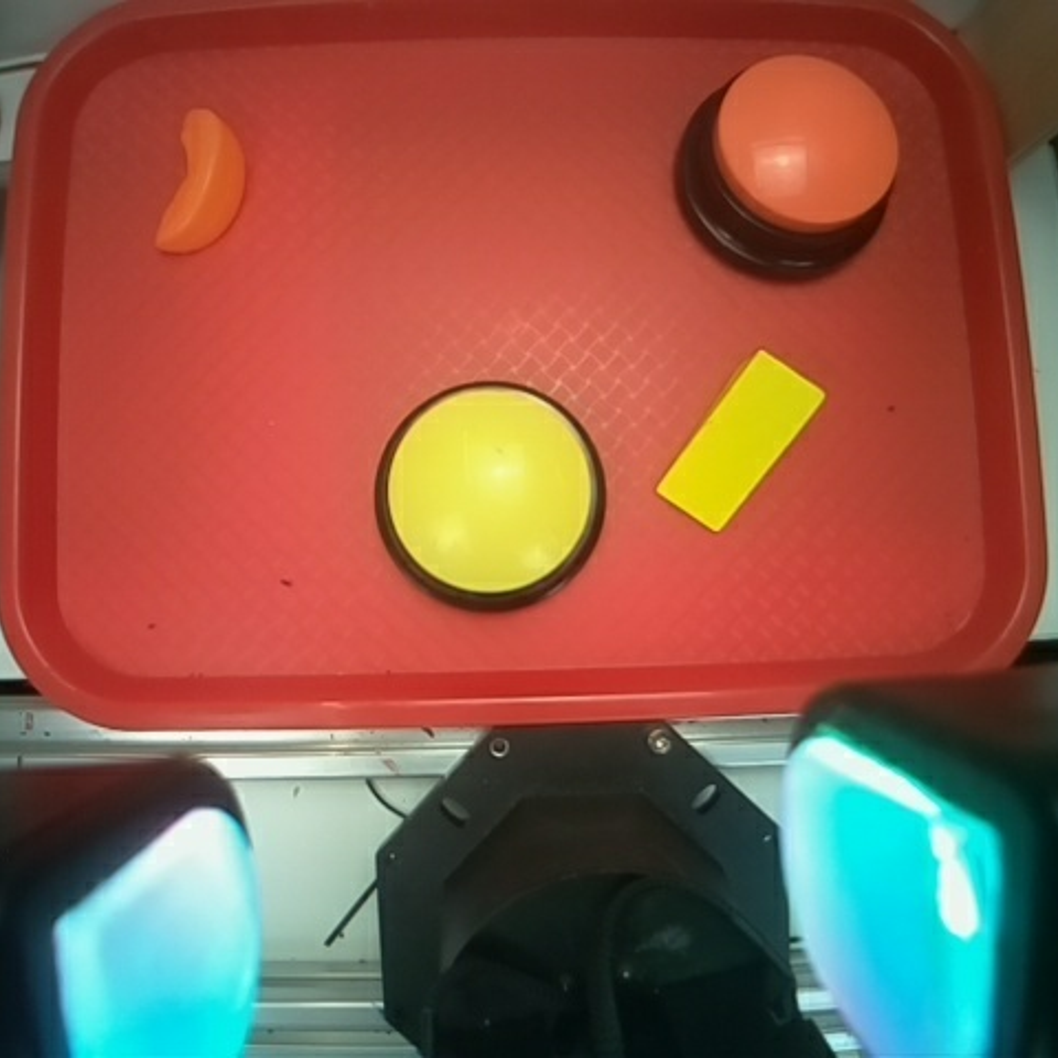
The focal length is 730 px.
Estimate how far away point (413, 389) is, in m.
0.317
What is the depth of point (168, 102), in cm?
32.5
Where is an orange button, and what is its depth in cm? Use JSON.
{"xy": [805, 139], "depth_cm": 28.1}
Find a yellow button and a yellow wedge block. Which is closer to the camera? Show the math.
Yellow button: pixel (490, 492), depth ≈ 27.6 cm
Yellow wedge block: pixel (743, 439), depth ≈ 30.9 cm
Compare the depths: 27.6 < 30.9
Closer to the camera: yellow button
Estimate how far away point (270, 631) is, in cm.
31.1
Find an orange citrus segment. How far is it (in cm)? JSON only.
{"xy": [203, 184], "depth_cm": 31.0}
